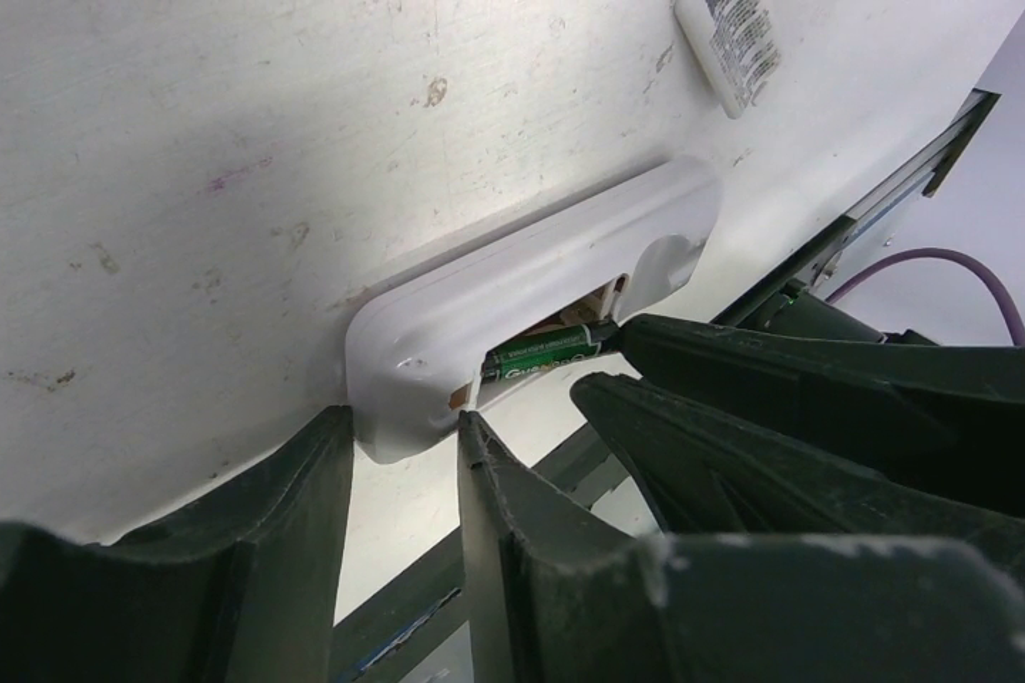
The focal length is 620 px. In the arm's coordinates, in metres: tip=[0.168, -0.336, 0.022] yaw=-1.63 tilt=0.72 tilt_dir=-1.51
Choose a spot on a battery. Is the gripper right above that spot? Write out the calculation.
Battery: at (540, 352)
Going straight down, the gripper lands at: (403, 419)
Error right in the image ≈ 0.039 m
Error up in the image ≈ 0.003 m
Image right, in the arm's axes = (cos(yaw), sin(yaw)) = (cos(-1.63), sin(-1.63)) = (-0.059, -0.998)
Image up, in the arm's axes = (-sin(yaw), cos(yaw)) = (0.998, -0.059)
Move = error right × image right + error up × image up = 0.039 × (-0.059, -0.998) + 0.003 × (0.998, -0.059) = (0.001, -0.039) m
New position = tip + move = (0.168, -0.336) + (0.001, -0.039) = (0.169, -0.375) m
Distance to move = √(0.001² + (-0.039)²) = 0.039 m
Lined up (within 0.02 m)? 0.039 ≥ 0.02, so no
